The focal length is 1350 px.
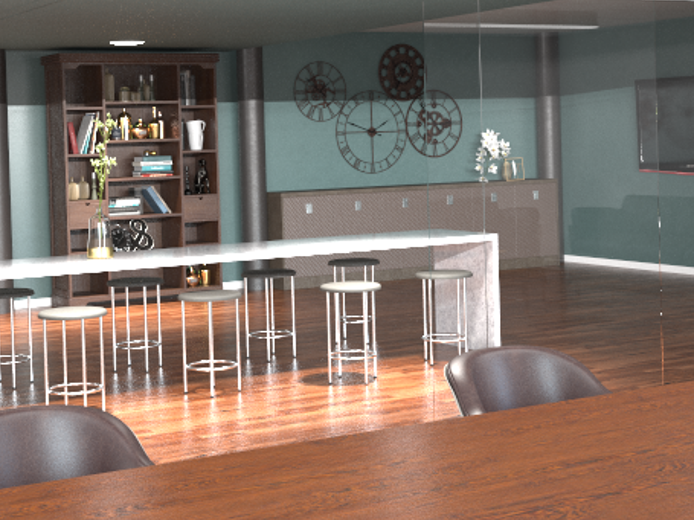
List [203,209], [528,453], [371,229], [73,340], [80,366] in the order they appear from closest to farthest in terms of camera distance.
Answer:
1. [528,453]
2. [80,366]
3. [73,340]
4. [203,209]
5. [371,229]

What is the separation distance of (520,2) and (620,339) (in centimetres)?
159

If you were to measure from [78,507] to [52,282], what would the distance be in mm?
8699

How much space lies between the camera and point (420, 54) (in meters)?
12.4

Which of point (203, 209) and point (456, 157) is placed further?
point (203, 209)

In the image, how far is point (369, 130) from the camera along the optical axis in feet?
40.1

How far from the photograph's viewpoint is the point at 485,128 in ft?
18.7

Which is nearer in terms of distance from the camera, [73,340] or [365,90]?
[73,340]

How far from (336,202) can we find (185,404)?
515 cm

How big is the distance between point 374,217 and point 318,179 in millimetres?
624

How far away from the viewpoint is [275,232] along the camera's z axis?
11.5 meters

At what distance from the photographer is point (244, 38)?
9.98 m

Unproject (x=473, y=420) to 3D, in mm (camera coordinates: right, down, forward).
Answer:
(261, 329, 2826)

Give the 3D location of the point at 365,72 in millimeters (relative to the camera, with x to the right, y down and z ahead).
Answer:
(166, -1700, 12170)

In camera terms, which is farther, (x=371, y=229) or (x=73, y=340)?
(x=371, y=229)

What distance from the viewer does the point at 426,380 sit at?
7160mm

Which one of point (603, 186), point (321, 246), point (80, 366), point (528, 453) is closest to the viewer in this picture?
point (528, 453)

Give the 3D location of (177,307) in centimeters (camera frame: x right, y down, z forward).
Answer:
(-131, 36, 1050)

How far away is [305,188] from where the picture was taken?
39.2 feet

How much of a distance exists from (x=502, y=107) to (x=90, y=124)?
544cm

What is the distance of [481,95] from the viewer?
18.7 ft

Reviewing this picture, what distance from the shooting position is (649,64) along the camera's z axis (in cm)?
615

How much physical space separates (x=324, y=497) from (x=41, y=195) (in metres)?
8.85
